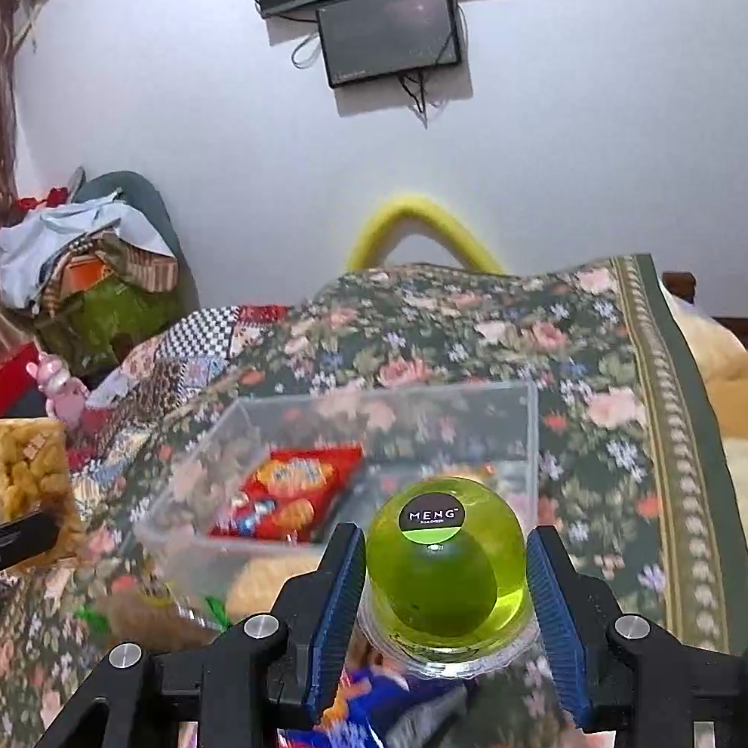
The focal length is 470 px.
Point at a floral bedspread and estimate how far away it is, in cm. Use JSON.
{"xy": [637, 496], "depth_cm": 30.6}
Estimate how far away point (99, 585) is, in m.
0.320
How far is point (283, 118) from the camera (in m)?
1.184
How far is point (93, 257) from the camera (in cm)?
115.8
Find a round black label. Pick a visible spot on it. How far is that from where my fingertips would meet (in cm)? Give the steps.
Where the fingertips would meet: at (445, 554), depth: about 12.9 cm
Round black label: at (432, 516), depth: about 10.8 cm
Ahead = object depth - fingertip depth = 10.8 - 12.9 = -2.1 cm
Right of the fingertips: about -0.3 cm
Down from the fingertips: about -1.5 cm
Distance = sqrt(ahead^2 + right^2 + down^2) = sqrt((-2.1)^2 + (-0.3)^2 + (-1.5)^2) = 2.6 cm
